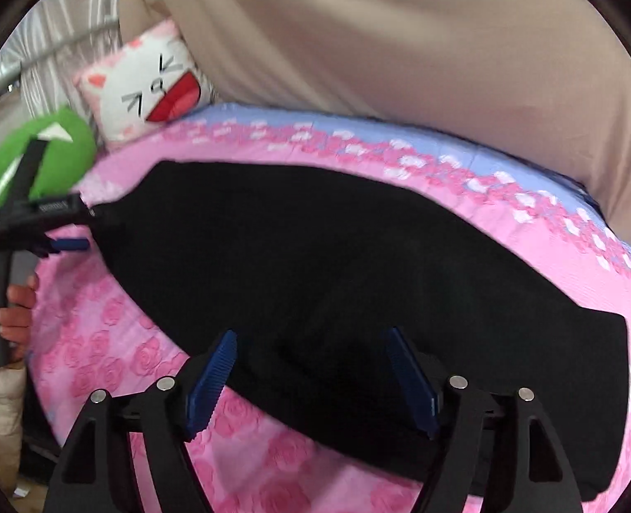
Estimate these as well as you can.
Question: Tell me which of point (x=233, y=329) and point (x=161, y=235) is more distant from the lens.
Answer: point (x=161, y=235)

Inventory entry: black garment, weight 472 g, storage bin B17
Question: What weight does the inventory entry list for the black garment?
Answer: The entry lists a weight of 472 g.

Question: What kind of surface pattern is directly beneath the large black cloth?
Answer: Pink fabric with a rose pattern

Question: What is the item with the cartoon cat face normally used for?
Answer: Resting or cushioning the head

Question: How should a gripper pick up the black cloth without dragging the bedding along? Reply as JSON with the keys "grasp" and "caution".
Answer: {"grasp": "pinch a raised fold or edge of the black cloth", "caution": "close gently and avoid catching the pink fabric underneath"}

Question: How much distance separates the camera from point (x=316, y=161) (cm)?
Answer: 38.7

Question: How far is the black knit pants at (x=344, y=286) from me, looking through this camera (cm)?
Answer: 20.5

